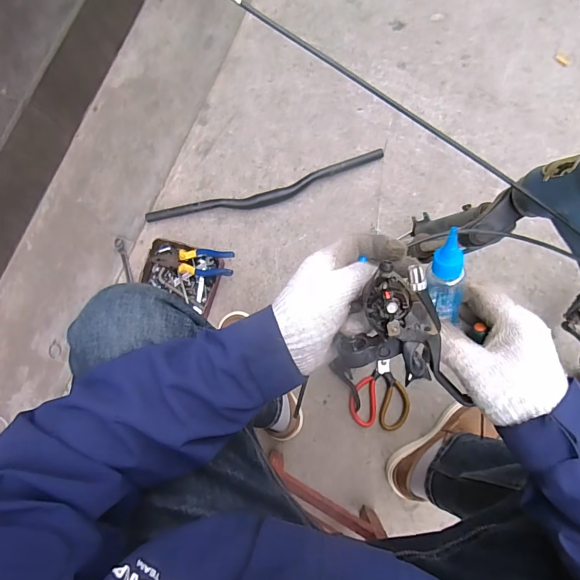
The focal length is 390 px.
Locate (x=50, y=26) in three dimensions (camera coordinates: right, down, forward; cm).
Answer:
(-49.5, -54.5, 81.1)

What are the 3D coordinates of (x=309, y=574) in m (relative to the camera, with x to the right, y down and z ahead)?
(0.012, 0.174, 0.240)

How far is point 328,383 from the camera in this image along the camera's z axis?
0.83 m

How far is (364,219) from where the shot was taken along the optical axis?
86.6cm

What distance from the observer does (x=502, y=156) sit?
3.023ft

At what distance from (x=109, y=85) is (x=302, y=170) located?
52.1 cm

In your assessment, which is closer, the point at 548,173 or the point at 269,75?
the point at 548,173

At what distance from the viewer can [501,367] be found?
310 millimetres

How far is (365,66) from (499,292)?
831 mm

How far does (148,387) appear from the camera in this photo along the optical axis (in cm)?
31.5

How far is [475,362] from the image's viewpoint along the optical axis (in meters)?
0.32

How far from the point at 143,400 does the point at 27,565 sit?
11.6cm

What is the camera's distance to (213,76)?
93.0 centimetres

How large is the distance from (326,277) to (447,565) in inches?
13.49

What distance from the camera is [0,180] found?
81.5 centimetres

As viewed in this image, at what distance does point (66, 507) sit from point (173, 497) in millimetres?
131

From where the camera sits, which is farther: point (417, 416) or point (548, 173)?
point (417, 416)

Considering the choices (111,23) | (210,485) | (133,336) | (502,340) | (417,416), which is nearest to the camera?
(502,340)

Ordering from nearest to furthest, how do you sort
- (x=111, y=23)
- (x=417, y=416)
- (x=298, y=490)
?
(x=298, y=490), (x=417, y=416), (x=111, y=23)

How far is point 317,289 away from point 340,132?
2.180 feet

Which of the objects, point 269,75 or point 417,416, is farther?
point 269,75

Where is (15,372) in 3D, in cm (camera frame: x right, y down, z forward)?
(-62.8, 18.9, 89.7)

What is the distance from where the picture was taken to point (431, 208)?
2.835 feet
